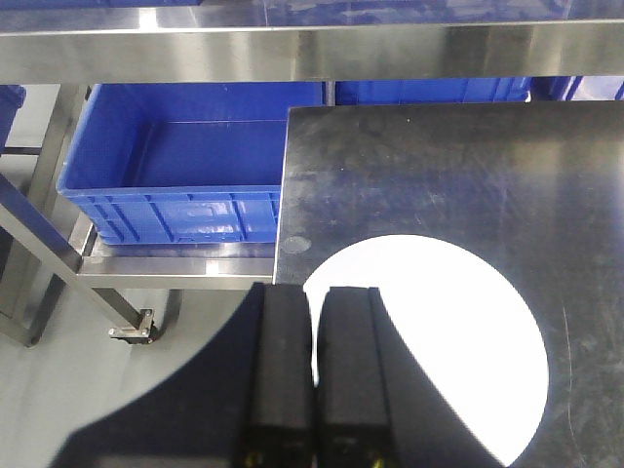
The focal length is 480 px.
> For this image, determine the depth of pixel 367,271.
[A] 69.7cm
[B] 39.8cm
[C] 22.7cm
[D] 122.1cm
[B]
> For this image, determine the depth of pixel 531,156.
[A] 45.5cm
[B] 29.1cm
[A]
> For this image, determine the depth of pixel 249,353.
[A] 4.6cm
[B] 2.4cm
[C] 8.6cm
[C]
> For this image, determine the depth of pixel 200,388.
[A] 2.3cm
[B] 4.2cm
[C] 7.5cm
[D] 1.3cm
[C]
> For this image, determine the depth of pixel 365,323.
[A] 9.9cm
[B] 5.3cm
[A]
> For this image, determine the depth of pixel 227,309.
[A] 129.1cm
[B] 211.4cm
[A]
